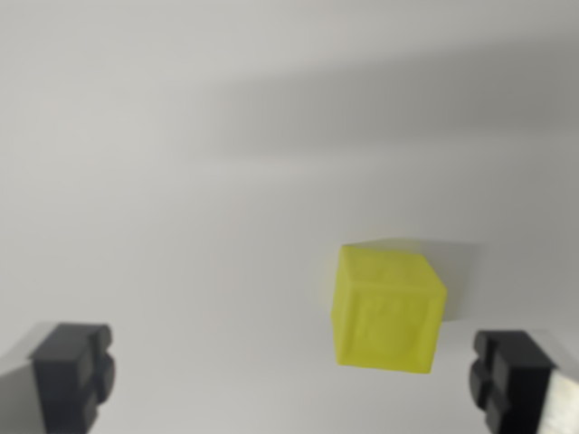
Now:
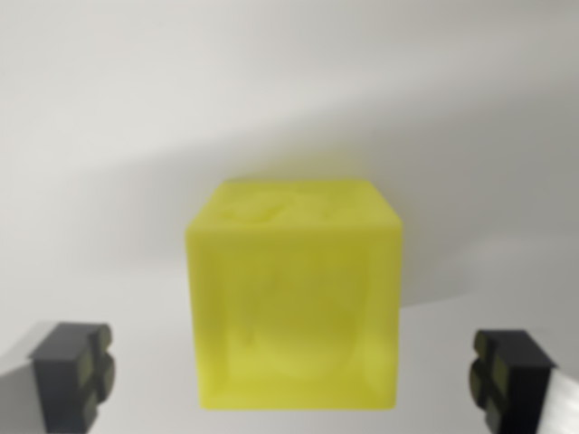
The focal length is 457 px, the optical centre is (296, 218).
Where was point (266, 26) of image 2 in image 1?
[382, 174]
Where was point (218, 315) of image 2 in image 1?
[357, 321]
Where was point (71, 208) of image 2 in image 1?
[260, 250]
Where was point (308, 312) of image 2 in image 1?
[398, 324]
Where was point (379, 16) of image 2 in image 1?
[440, 177]
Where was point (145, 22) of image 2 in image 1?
[321, 165]
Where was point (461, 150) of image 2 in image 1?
[472, 245]
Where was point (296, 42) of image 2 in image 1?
[396, 183]
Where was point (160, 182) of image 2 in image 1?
[311, 242]
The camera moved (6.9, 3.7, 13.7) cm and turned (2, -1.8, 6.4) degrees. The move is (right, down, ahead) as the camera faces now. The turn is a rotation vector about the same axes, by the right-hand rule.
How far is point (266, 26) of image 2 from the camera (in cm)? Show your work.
In image 1: (382, 174)
Lens distortion: small
With the camera's turn undone = (382, 174) rotated by (-2, 1.8, -6.4) degrees = (392, 180)
Shift in y = 180 − 26 = 154 px
Pixels from centre = 180 − 218 = -38 px
Depth = (focal length × move down − pixels from centre × move ahead) ÷ shift = (457 × 3.7 − (-38) × 13.7) ÷ 154 = (1690.9 − (-520.6)) ÷ 154 = 2211.5 ÷ 154 = 14.4 cm
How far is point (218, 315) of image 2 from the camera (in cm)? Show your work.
In image 1: (357, 321)
Lens distortion: small
With the camera's turn undone = (357, 321) rotated by (-2, 1.8, -6.4) degrees = (384, 330)
Shift in x = 384 − 218 = 166 px
Pixels from centre = 384 − 296 = 88 px
Depth = (focal length × move right − pixels from centre × move ahead) ÷ shift = (457 × 6.9 − 88 × 13.7) ÷ 166 = (3153.3 − 1205.6) ÷ 166 = 1947.7 ÷ 166 = 11.7 cm
